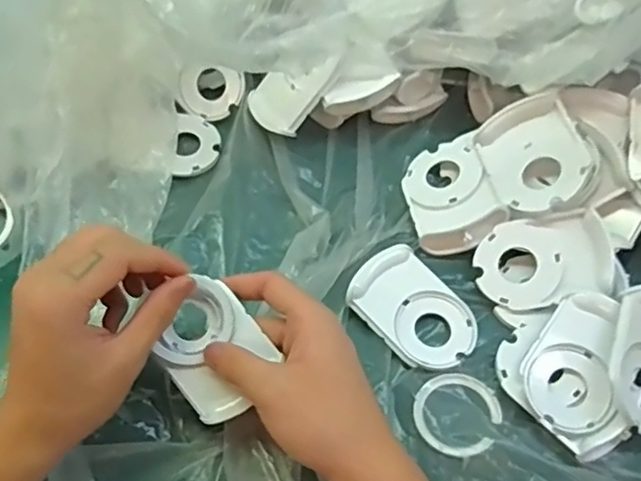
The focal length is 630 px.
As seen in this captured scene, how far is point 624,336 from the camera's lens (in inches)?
14.32

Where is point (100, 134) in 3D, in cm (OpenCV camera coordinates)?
(-15.5, -7.2, 44.5)

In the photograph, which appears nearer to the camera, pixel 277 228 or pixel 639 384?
pixel 639 384

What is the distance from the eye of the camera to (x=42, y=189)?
0.414 m

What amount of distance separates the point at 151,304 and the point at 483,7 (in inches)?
11.80

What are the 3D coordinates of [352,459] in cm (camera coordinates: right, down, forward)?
(1.5, 10.5, 28.9)

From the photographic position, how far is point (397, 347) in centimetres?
39.2

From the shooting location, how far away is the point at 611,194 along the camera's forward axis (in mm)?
420

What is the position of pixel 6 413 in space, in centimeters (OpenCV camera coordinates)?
(-15.9, 8.7, 29.8)

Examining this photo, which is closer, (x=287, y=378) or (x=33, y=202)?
(x=287, y=378)

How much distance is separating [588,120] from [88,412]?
0.359m

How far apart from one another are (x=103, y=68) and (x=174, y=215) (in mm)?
107

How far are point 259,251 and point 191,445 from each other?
144 mm

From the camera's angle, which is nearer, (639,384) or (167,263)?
(167,263)

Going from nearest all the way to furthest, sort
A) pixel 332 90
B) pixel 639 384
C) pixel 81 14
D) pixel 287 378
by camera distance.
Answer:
pixel 287 378, pixel 639 384, pixel 81 14, pixel 332 90

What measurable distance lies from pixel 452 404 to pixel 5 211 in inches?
13.35

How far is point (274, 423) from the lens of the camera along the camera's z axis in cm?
29.8

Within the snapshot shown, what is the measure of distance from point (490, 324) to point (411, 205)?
0.102 metres

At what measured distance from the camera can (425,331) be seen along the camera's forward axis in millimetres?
406

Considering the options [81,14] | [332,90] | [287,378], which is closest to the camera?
[287,378]

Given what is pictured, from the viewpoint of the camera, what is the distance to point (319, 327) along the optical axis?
0.327 m

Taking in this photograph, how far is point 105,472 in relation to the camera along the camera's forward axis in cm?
34.2

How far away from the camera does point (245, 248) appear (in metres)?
0.433
